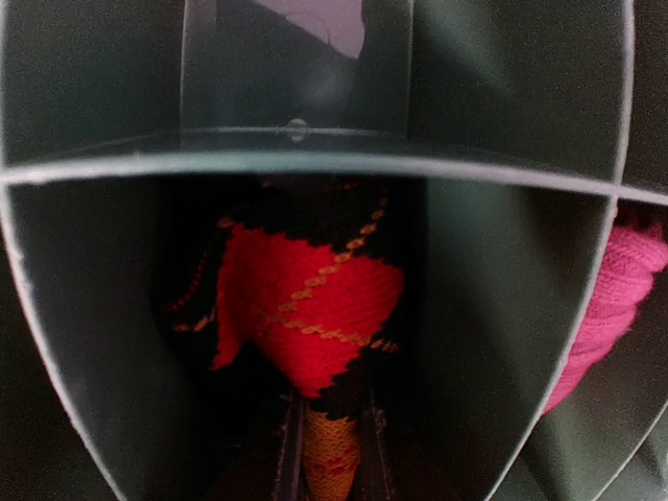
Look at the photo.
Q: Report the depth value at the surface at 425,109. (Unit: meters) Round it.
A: 0.08 m
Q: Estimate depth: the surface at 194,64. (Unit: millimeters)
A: 79 mm
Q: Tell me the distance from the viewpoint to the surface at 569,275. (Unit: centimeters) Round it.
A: 4 cm
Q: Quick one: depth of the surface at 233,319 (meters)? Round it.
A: 0.07 m
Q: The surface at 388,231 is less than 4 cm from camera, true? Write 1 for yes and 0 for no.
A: 0
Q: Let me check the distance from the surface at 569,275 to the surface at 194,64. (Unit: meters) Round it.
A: 0.09 m
